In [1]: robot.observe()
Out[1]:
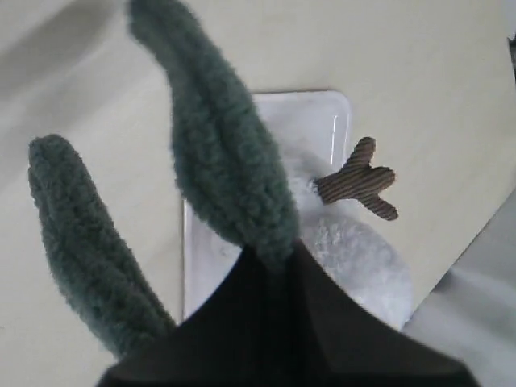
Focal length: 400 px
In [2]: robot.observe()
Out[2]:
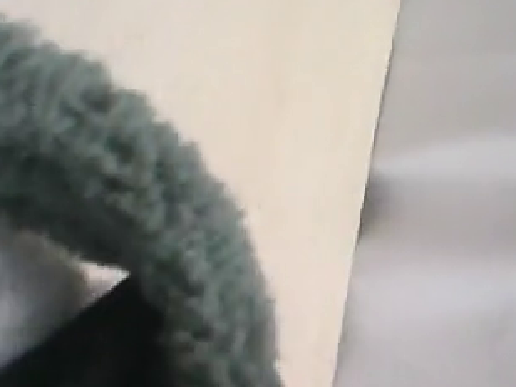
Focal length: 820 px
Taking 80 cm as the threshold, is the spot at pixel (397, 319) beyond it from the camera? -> Nope
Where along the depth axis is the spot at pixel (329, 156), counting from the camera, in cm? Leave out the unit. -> 52.0
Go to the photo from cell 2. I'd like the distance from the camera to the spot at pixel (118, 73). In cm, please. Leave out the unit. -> 36.4
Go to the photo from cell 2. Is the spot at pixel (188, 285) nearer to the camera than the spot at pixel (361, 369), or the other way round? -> spot at pixel (188, 285)
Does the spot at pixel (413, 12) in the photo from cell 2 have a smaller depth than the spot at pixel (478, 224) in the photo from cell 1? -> Yep
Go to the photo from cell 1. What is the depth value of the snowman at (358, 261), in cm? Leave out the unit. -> 27.6
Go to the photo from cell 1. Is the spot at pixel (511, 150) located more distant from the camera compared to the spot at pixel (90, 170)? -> Yep
